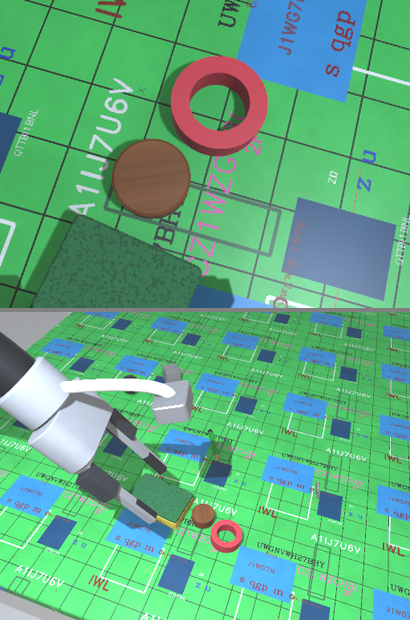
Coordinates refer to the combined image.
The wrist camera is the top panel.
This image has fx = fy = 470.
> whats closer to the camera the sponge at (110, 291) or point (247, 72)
The sponge at (110, 291).
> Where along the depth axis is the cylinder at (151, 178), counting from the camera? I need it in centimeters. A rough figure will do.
About 23 centimeters.
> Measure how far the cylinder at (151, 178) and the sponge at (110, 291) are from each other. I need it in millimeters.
About 55 millimeters.
